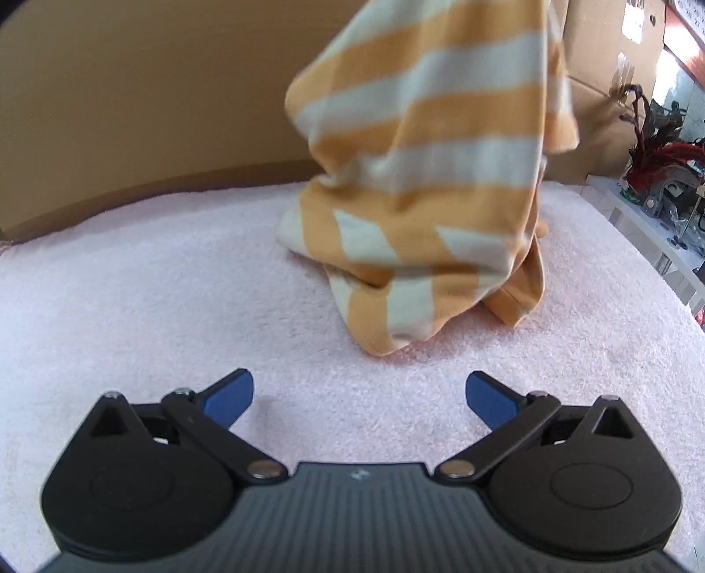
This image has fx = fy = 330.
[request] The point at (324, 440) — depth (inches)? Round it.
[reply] roughly 5 inches
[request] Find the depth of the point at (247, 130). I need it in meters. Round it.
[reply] roughly 0.25 meters
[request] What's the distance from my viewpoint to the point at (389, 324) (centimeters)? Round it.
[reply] roughly 15 centimeters
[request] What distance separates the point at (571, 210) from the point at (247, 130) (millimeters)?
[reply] roughly 319 millimeters
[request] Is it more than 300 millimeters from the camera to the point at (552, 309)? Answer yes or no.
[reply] no
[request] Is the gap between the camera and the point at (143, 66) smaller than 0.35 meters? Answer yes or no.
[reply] yes
